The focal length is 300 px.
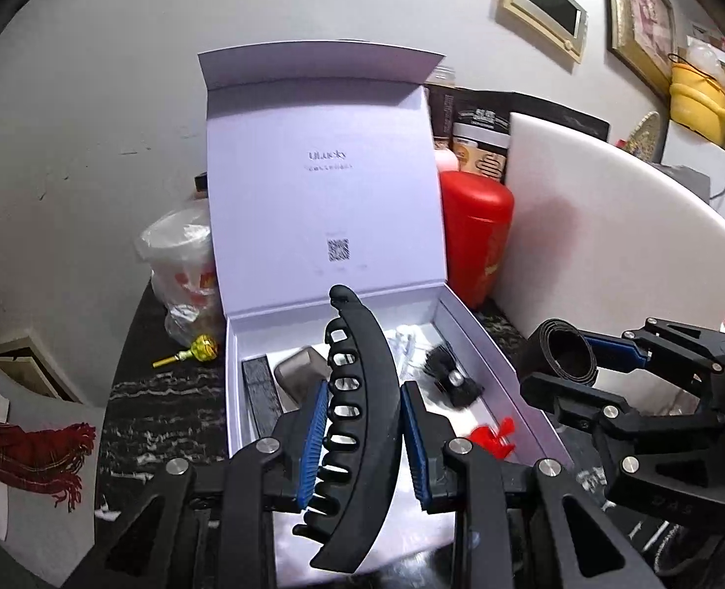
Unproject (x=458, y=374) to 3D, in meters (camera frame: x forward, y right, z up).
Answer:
(0.241, 0.082, -0.067)

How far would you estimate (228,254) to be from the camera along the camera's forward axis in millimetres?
245

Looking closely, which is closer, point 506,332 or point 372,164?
point 372,164

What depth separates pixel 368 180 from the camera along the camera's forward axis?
270mm

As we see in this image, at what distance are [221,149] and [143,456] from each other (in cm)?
28.5

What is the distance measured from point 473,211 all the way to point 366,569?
32.3 cm

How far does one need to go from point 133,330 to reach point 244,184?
9.80 inches

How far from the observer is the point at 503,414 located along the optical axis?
9.11 inches

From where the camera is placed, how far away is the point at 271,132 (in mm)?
239

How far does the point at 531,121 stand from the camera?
9.52 inches

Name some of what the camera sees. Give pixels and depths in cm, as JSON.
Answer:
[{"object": "dark marbled table", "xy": [160, 411], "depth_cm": 22.8}, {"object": "yellow lollipop", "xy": [199, 348], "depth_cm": 26.8}, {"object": "long curved black hair clip", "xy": [356, 420], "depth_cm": 10.3}, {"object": "plastic bag", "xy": [184, 268], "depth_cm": 23.9}, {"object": "open white gift box", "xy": [500, 371], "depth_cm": 23.6}, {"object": "box lid", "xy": [323, 193], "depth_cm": 26.0}]

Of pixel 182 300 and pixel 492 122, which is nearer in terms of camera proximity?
pixel 182 300

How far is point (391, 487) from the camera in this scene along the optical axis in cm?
9.0

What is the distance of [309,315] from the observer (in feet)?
0.92

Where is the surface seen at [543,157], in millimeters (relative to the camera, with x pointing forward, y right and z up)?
(246, 184, 142)

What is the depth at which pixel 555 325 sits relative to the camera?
0.13 metres

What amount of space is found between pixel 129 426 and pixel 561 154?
1.624 ft
